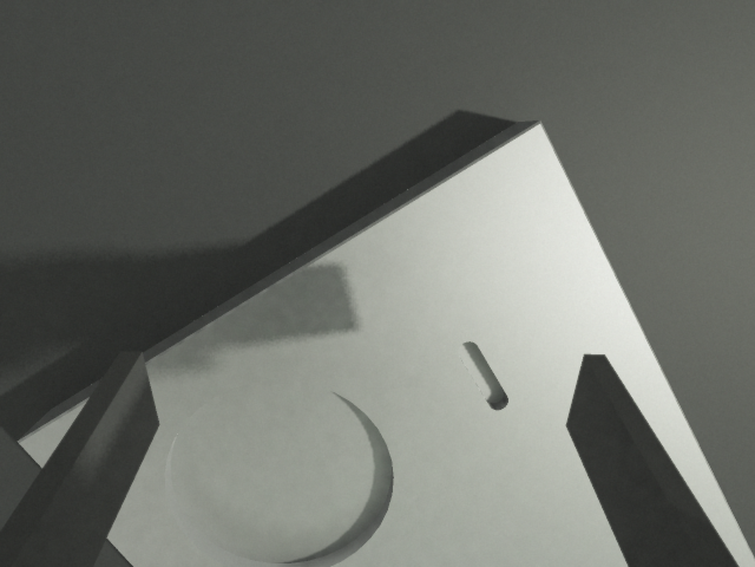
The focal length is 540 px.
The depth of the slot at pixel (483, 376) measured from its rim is 0.4 cm.
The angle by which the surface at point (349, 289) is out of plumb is 90 degrees.
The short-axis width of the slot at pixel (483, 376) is 0.5 cm.
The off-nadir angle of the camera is 16 degrees.
